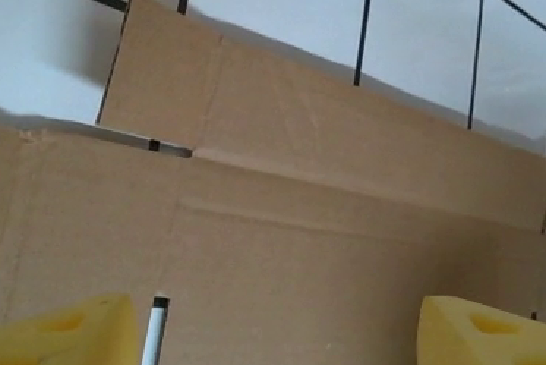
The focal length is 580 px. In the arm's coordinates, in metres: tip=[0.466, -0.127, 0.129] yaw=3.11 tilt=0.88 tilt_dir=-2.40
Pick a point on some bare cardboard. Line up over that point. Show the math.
Bare cardboard: pixel (252, 109)
Spot straight below the gripper: (31, 251)
Gap right in the picture: about 0.085 m
Gap up in the picture: about 0.052 m
Picture right, in the arm's axes = (cos(yaw), sin(yaw)) = (cos(3.11), sin(3.11)) = (-1.000, 0.032)
Picture up, in the arm's axes = (-sin(yaw), cos(yaw)) = (-0.032, -1.000)
Move = gap right * picture right + gap up * picture up = 0.085 * (-1.000, 0.032) + 0.052 * (-0.032, -1.000) = (-0.087, -0.049) m
New position = tip + move = (0.466, -0.127) + (-0.087, -0.049) = (0.379, -0.176) m
Length of the move = sqrt((-0.087)^2 + (-0.049)^2) = 0.100 m
Lined up before moving (within 0.02 m)? 0.100 >= 0.02, so no
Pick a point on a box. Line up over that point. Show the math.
Box: pixel (294, 241)
Spot straight below the gripper: (31, 251)
Gap right in the picture: about 0.111 m
Gap up in the picture: about -0.004 m
Picture right, in the arm's axes = (cos(yaw), sin(yaw)) = (cos(3.11), sin(3.11)) = (-1.000, 0.032)
Picture up, in the arm's axes = (-sin(yaw), cos(yaw)) = (-0.032, -1.000)
Move = gap right * picture right + gap up * picture up = 0.111 * (-1.000, 0.032) + (-0.004) * (-0.032, -1.000) = (-0.111, 0.008) m
New position = tip + move = (0.466, -0.127) + (-0.111, 0.008) = (0.355, -0.119) m
Length of the move = sqrt((-0.111)^2 + 0.008^2) = 0.111 m
Lined up before moving (within 0.02 m)? 0.111 >= 0.02, so no
